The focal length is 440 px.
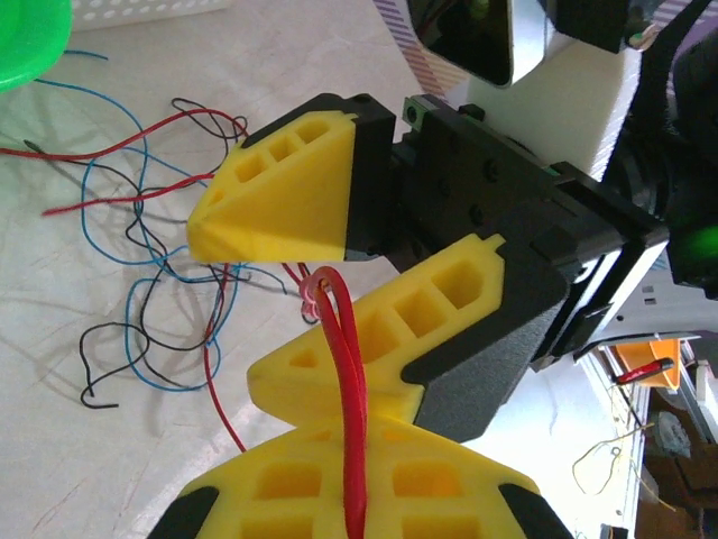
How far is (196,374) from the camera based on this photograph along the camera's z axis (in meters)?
0.316

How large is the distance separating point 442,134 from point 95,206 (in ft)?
0.847

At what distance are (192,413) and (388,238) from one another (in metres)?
0.214

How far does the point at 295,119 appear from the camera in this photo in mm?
146

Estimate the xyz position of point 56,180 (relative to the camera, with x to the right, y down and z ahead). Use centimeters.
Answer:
(-19.3, -5.9, 28.5)

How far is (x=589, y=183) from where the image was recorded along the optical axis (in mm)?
116

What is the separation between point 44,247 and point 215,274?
11.3cm

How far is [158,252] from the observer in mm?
319

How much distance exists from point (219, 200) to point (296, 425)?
71 mm

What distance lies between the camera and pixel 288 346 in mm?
96

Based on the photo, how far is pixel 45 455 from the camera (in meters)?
0.248

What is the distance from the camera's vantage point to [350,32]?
1.758 ft

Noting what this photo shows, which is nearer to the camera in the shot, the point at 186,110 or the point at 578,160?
the point at 578,160

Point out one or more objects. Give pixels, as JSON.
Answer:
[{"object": "red wire", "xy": [343, 337]}]

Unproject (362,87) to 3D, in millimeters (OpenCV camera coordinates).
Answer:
(12, -220, 525)

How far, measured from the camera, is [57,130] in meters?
0.292

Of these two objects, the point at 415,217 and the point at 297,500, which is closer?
the point at 297,500
